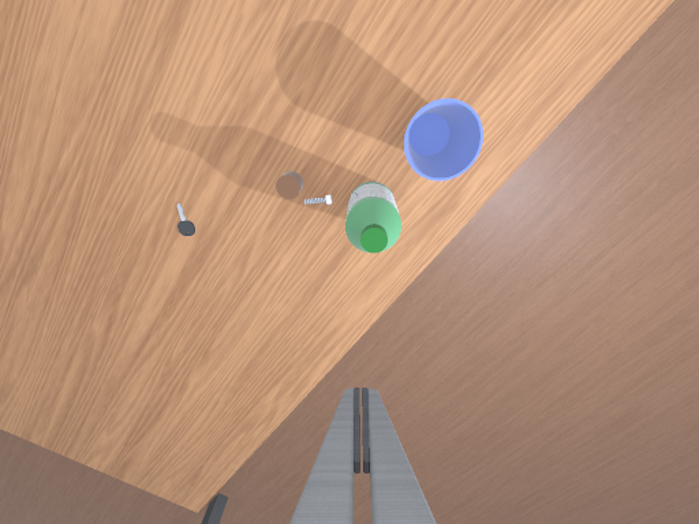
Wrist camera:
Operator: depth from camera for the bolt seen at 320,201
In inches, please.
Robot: around 19.7 inches
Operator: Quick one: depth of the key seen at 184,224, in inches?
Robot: around 20.9 inches
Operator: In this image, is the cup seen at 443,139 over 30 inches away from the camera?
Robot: no
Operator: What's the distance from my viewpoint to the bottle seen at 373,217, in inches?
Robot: around 15.3 inches
